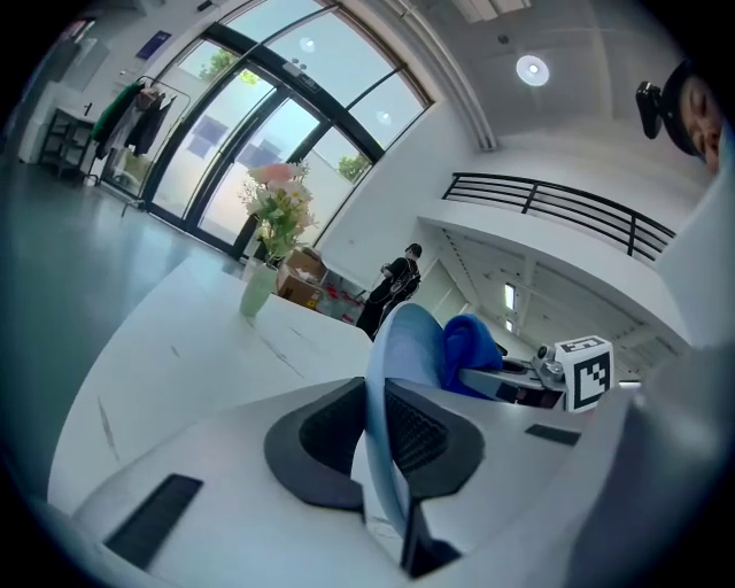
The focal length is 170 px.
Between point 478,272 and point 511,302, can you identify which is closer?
point 511,302

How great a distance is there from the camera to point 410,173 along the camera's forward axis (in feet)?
8.410

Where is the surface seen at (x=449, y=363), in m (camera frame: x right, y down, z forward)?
(0.099, 0.085, 0.191)

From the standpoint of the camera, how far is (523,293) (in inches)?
111.07

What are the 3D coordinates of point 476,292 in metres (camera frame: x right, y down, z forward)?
(3.581, -0.040, 5.209)

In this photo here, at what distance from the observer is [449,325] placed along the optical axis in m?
0.199

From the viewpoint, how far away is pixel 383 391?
92 mm

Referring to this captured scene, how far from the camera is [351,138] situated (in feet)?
7.024

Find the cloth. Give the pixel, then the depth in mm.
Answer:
(471, 345), 184 mm

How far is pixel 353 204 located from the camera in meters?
2.414

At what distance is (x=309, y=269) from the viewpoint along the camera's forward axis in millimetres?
2188

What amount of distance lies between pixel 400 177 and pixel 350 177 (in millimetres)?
807

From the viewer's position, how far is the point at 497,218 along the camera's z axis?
196.5 centimetres

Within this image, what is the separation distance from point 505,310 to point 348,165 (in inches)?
216.54

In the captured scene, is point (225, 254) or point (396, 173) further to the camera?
point (396, 173)

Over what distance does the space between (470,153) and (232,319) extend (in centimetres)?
472.6

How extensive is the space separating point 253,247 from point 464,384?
2.758 m

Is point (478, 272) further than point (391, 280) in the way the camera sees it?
Yes
